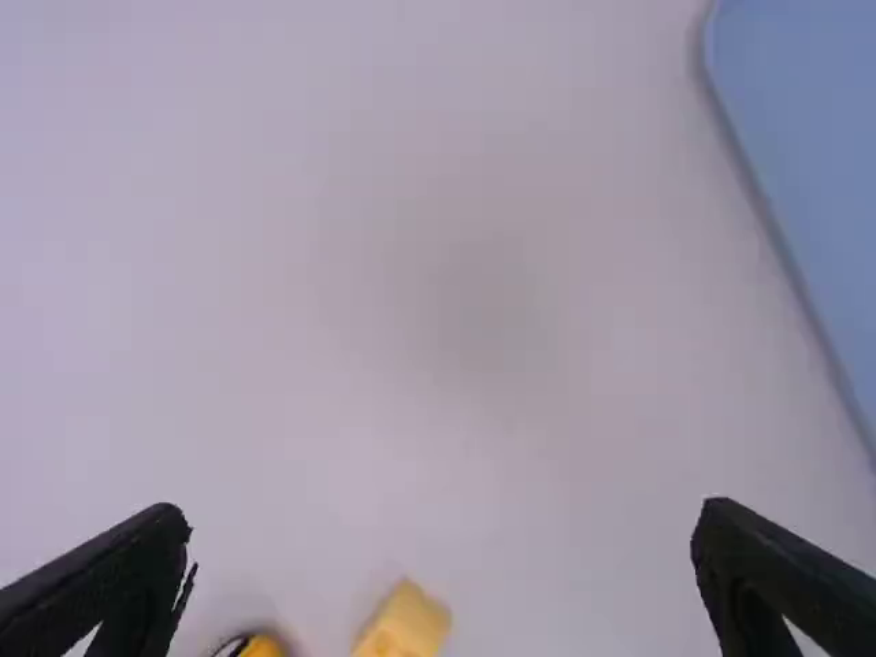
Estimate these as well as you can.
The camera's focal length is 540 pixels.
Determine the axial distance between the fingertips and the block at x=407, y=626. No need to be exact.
The block at x=407, y=626: 11 cm.

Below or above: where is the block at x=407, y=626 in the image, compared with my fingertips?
In the image, the block at x=407, y=626 is below the fingertips.

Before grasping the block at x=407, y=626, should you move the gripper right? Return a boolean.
false

